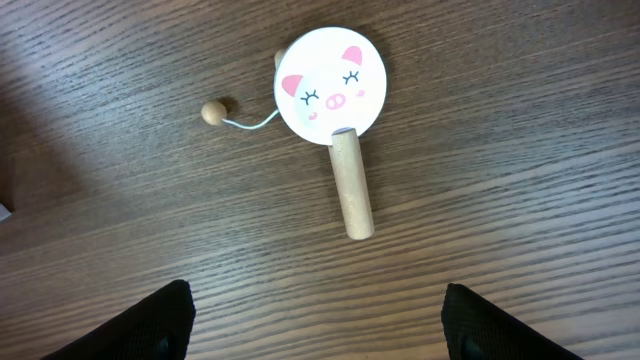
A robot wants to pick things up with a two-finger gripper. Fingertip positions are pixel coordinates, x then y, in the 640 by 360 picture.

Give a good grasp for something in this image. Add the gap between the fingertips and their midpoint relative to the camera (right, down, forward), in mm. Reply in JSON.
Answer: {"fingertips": [[238, 114], [397, 121]], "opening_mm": 77, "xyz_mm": [0, -29, 157]}

